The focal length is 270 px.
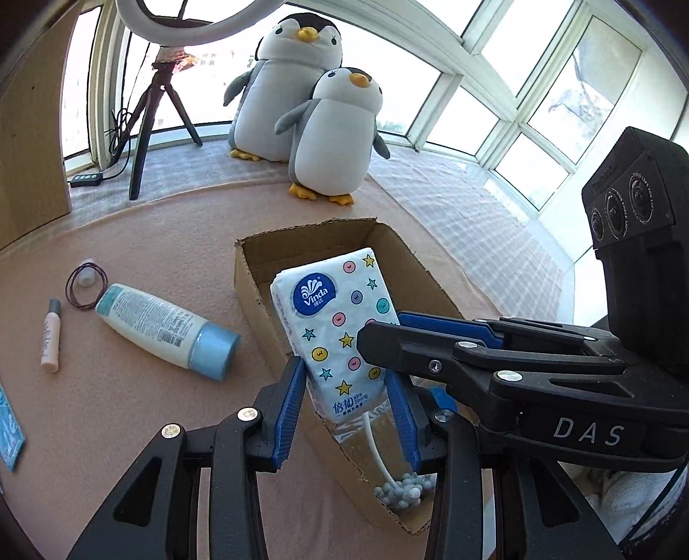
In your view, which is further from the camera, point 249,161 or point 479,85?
point 479,85

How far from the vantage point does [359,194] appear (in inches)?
18.05

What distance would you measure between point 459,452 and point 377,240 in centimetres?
26.9

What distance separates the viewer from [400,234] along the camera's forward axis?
42.3 cm

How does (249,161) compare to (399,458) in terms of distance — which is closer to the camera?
(399,458)

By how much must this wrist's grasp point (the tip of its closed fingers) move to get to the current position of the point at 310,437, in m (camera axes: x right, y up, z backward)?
(-0.028, -0.082, -0.059)

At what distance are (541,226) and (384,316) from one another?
1502 millimetres

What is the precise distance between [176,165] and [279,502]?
0.480 meters

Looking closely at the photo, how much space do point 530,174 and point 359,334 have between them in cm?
170.1

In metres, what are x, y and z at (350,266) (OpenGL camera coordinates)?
(0.002, 0.012, -0.122)

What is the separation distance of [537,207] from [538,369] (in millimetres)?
1689

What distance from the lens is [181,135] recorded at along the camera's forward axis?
374mm

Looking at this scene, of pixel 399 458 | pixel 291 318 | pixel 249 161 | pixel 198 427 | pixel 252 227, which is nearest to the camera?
pixel 291 318

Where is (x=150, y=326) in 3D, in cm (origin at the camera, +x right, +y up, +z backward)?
(-15.7, -2.7, -17.0)

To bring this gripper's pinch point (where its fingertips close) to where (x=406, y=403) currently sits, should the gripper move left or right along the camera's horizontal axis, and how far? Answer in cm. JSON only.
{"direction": "right", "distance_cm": 2.2}

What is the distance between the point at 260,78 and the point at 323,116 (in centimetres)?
15.4

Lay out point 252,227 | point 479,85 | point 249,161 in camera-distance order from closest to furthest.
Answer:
1. point 252,227
2. point 249,161
3. point 479,85

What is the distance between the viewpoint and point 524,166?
1202 millimetres

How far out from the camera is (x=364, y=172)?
0.391 m

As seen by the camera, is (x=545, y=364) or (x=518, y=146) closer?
(x=545, y=364)

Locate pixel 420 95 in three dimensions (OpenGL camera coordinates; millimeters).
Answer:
(256, 669, -696)

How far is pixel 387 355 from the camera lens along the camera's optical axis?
102mm

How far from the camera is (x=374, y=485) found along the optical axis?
18.1cm

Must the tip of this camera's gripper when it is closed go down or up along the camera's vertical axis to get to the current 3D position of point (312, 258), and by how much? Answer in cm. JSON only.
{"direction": "up", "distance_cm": 7.1}

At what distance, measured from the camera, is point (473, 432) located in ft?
0.216

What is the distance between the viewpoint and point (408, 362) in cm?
9.2

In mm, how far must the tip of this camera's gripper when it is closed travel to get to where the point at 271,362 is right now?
98
